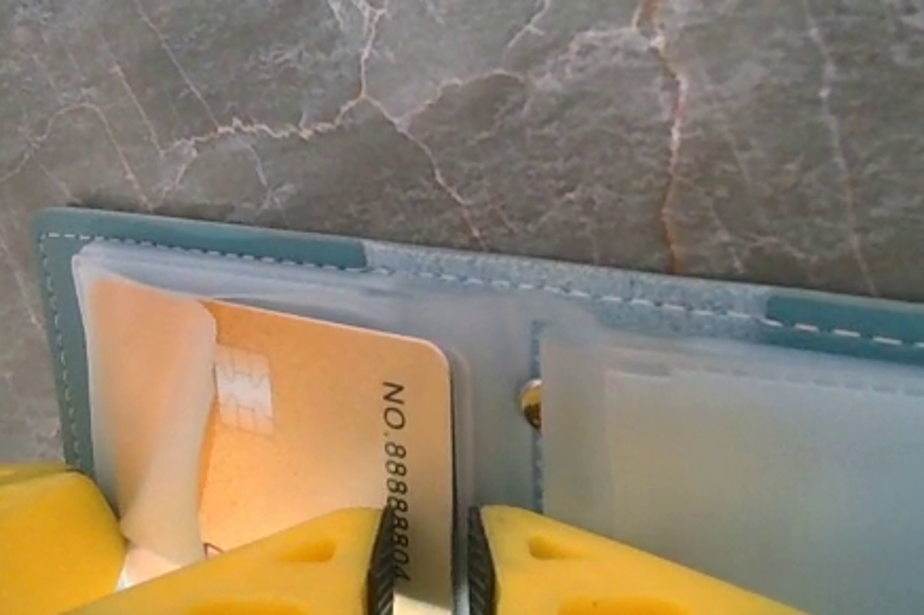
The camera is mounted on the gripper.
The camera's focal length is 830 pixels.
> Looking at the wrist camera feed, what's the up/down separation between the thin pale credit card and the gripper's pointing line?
Nudge it 0.010m up.
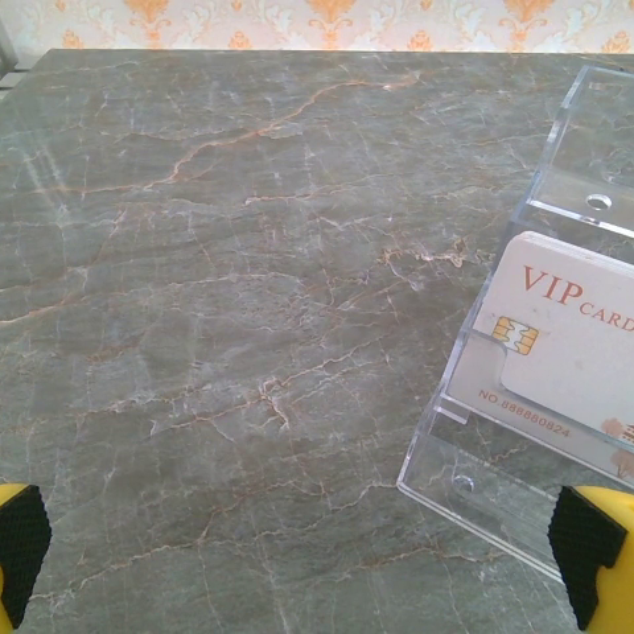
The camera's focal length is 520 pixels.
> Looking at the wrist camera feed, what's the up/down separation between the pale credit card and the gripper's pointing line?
Nudge it 0.007m up.
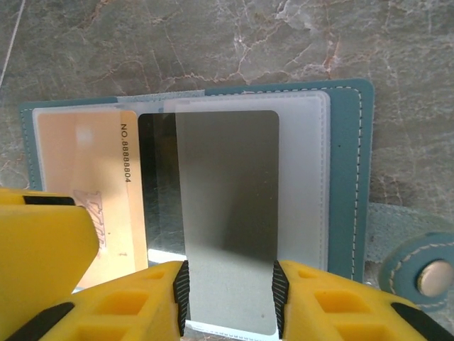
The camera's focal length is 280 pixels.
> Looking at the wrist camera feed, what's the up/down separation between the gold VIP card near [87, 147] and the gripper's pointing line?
Nudge it 0.028m up.
